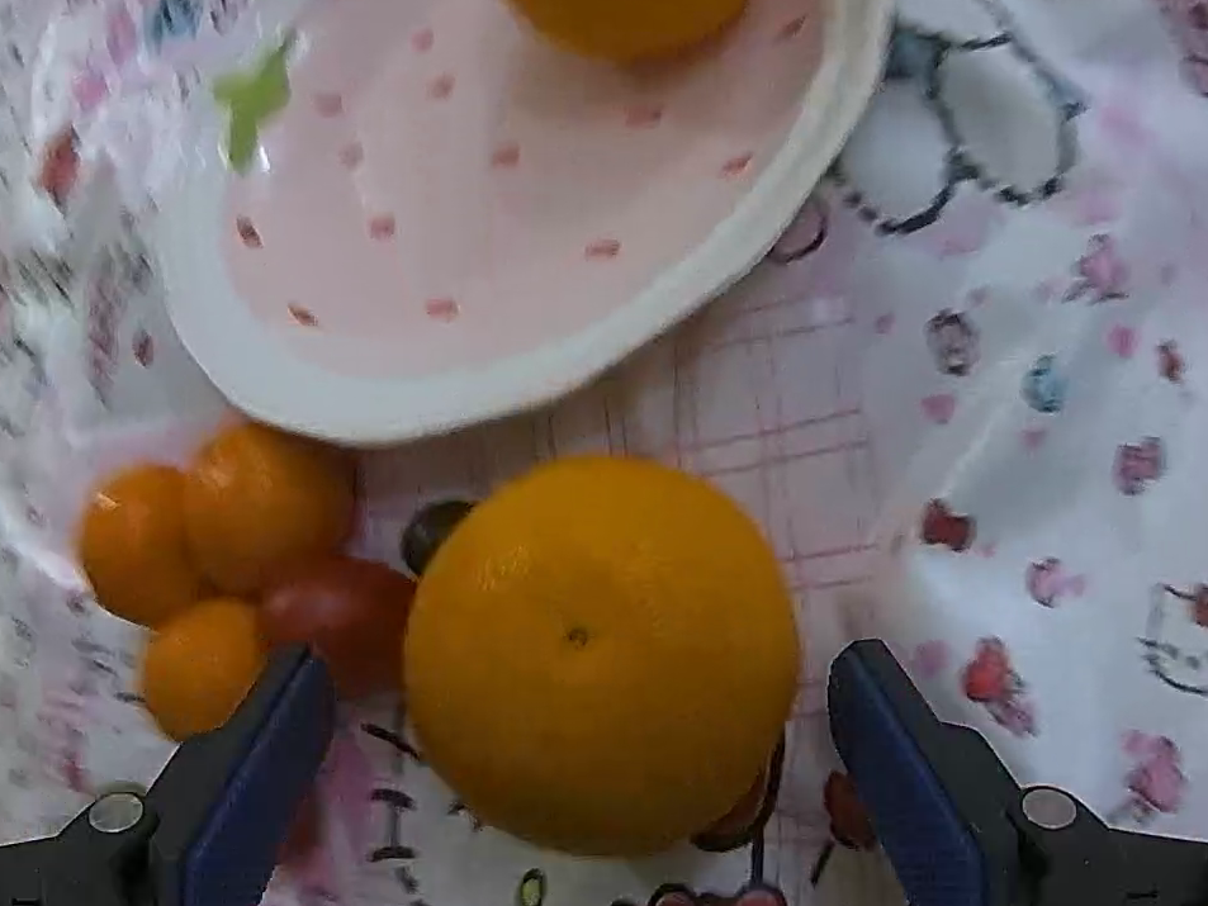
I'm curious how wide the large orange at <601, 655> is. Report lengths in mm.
58 mm.

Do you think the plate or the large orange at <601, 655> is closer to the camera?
The large orange.

